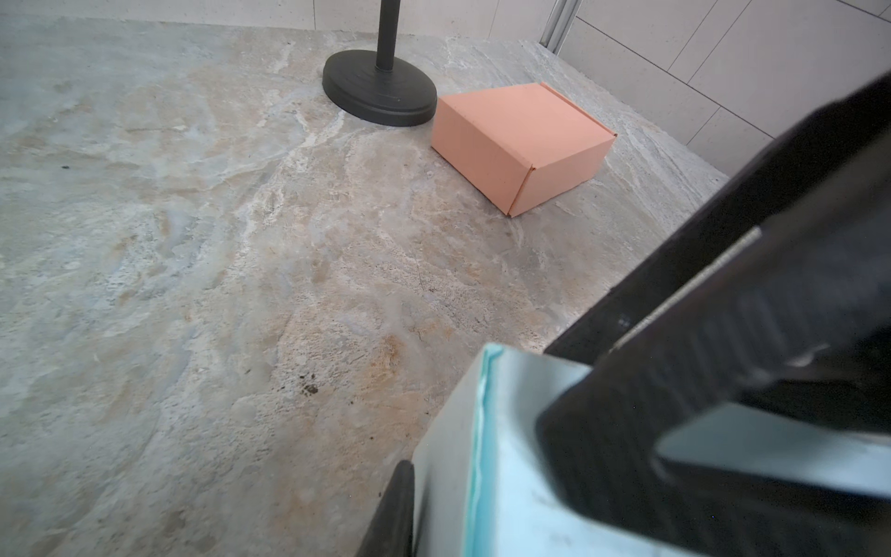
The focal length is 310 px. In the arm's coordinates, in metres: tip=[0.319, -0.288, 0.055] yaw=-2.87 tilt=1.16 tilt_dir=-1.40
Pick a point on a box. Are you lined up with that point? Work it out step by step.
Box: pixel (524, 144)
Spot straight below the gripper: (427, 476)
Offset right in the picture: about 0.078 m
Offset up in the picture: about 0.222 m
Picture right, in the arm's axes = (cos(yaw), sin(yaw)) = (cos(-2.87), sin(-2.87)) = (-0.963, -0.268)
Picture up, in the arm's axes = (-sin(yaw), cos(yaw)) = (0.268, -0.963)
Move = offset right * picture right + offset up * picture up = 0.078 * (-0.963, -0.268) + 0.222 * (0.268, -0.963) = (-0.016, -0.235) m
Goal = tip + move = (0.319, -0.288) + (-0.016, -0.235) = (0.303, -0.523) m
Distance to move = sqrt((-0.016)^2 + (-0.235)^2) = 0.236 m
Lined up (within 0.02 m)? 0.236 >= 0.02, so no
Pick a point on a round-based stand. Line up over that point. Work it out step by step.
Round-based stand: pixel (372, 84)
Spot straight below the gripper: (427, 476)
Offset right in the picture: about -0.049 m
Offset up in the picture: about 0.314 m
Picture right, in the arm's axes = (cos(yaw), sin(yaw)) = (cos(-2.87), sin(-2.87)) = (-0.963, -0.268)
Picture up, in the arm's axes = (-sin(yaw), cos(yaw)) = (0.268, -0.963)
Move = offset right * picture right + offset up * picture up = -0.049 * (-0.963, -0.268) + 0.314 * (0.268, -0.963) = (0.131, -0.289) m
Goal = tip + move = (0.319, -0.288) + (0.131, -0.289) = (0.450, -0.577) m
Distance to move = sqrt(0.131^2 + (-0.289)^2) = 0.317 m
Lined up already (within 0.02 m)? 0.317 >= 0.02, so no
